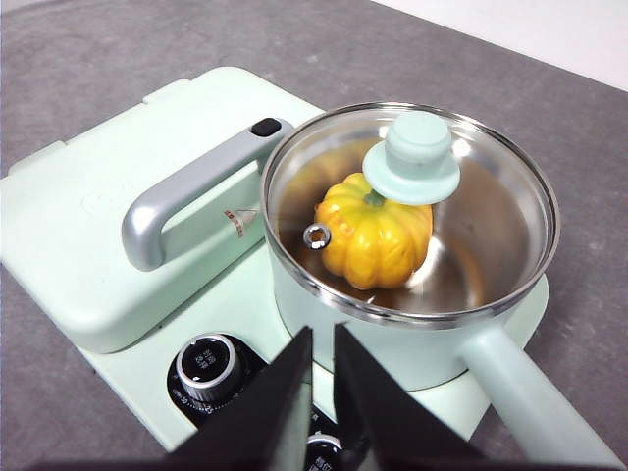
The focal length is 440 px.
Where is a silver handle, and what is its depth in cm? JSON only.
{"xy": [147, 216], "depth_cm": 25.4}
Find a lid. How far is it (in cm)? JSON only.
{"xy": [494, 239], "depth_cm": 27.7}
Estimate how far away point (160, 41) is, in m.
0.634
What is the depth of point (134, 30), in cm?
65.2
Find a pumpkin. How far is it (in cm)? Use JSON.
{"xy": [376, 247], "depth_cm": 27.4}
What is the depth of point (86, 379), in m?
0.321
